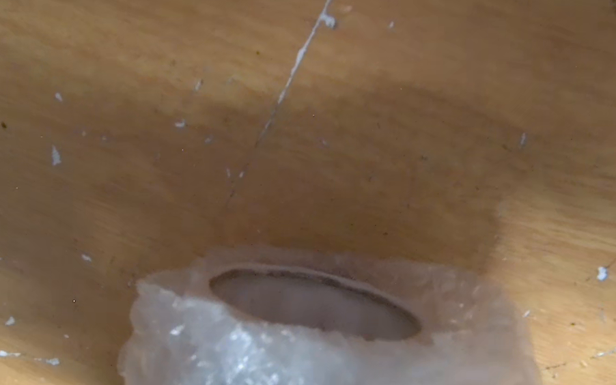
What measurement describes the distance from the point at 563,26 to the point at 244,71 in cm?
9.9

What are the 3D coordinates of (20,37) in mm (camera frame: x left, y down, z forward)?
(107, -52, 179)

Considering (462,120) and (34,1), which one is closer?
(462,120)

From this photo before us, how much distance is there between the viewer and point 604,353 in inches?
5.72

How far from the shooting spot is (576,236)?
147 mm

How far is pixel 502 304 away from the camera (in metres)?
0.147

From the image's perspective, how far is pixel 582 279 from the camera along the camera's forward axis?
0.146 meters

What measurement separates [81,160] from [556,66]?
0.540 ft

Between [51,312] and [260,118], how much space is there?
113 millimetres

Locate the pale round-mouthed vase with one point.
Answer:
(313,306)

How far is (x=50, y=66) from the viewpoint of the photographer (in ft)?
0.581

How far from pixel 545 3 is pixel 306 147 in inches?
3.18

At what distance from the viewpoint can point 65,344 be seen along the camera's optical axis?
179 millimetres

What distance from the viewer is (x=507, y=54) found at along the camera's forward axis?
0.492 feet

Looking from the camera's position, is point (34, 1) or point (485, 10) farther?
point (34, 1)

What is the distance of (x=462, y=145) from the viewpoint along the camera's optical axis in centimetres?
15.2

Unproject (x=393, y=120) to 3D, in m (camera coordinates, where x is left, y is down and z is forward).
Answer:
(-0.028, -0.020, 0.156)
